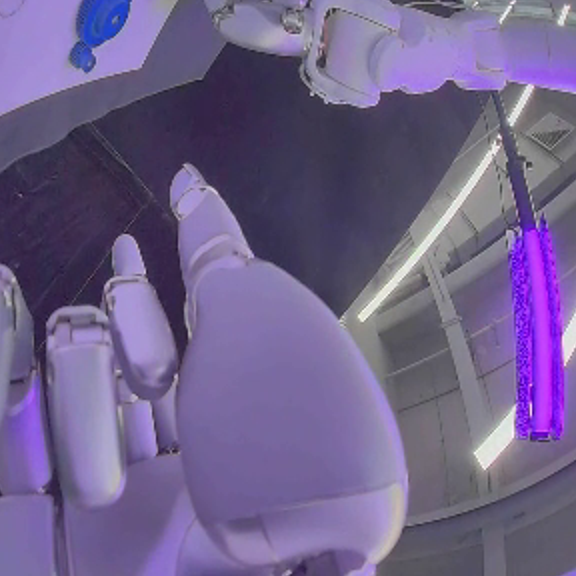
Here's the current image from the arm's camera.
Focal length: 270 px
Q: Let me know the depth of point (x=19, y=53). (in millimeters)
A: 96 millimeters.
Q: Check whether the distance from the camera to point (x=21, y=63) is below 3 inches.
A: Nope.
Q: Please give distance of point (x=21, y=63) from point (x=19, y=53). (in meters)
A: 0.010 meters.
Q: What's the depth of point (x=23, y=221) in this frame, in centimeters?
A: 44.4 centimeters.
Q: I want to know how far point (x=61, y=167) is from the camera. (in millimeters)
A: 516 millimeters.
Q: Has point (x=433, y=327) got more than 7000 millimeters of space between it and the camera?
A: Nope.
